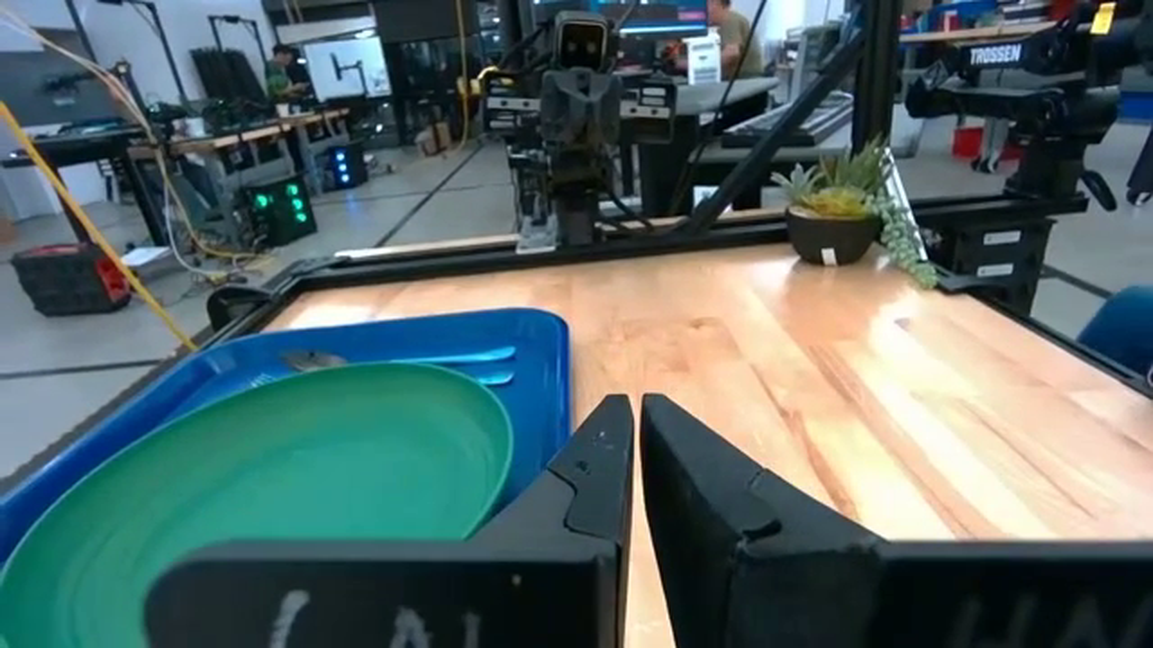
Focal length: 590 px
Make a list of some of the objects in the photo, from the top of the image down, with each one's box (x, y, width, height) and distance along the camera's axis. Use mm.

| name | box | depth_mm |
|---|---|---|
| computer monitor | [0, 29, 119, 97] | 3703 |
| computer monitor | [303, 34, 88, 67] | 5463 |
| potted succulent plant | [773, 140, 164, 146] | 626 |
| black computer tower | [328, 140, 41, 51] | 5524 |
| black computer tower | [245, 175, 72, 72] | 4520 |
| blue plastic tray | [0, 308, 571, 255] | 460 |
| green plate | [0, 364, 513, 284] | 396 |

